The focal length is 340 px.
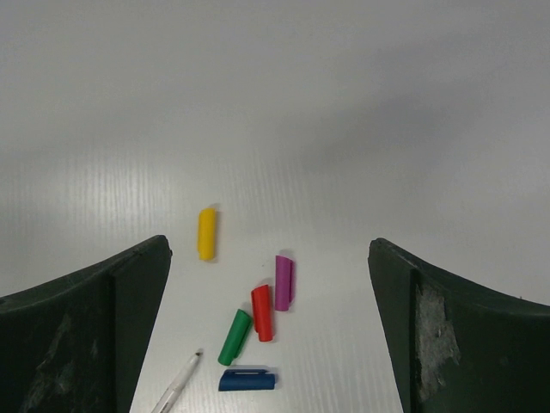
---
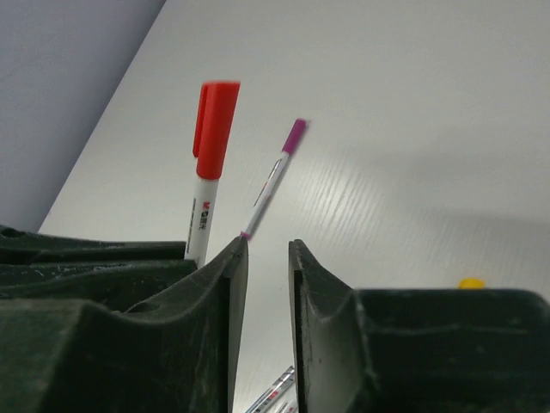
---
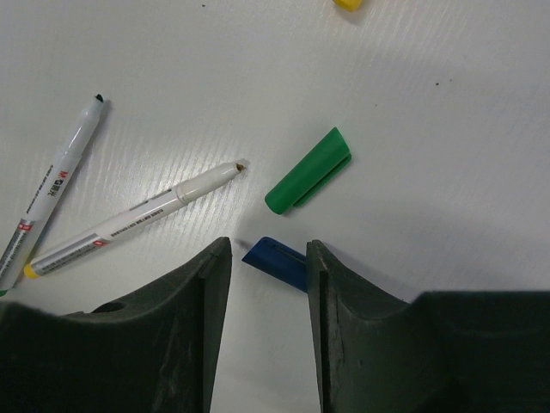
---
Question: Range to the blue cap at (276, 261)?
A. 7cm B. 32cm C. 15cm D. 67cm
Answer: C

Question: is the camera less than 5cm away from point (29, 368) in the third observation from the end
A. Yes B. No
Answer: B

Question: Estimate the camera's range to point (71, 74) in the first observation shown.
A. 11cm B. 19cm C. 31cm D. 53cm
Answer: C

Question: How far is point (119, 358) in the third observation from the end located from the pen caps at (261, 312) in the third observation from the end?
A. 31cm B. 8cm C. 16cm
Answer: C

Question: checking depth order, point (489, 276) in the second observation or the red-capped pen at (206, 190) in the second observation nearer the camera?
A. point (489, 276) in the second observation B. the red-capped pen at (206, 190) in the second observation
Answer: B

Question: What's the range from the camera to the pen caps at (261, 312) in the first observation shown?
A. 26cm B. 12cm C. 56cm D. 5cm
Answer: A

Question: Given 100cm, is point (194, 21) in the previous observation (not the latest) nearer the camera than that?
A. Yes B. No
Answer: A

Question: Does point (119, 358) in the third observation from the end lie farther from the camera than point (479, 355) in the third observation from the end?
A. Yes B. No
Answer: A

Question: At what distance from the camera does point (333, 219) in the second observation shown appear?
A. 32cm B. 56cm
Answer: A

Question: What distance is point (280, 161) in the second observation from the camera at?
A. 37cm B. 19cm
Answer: A

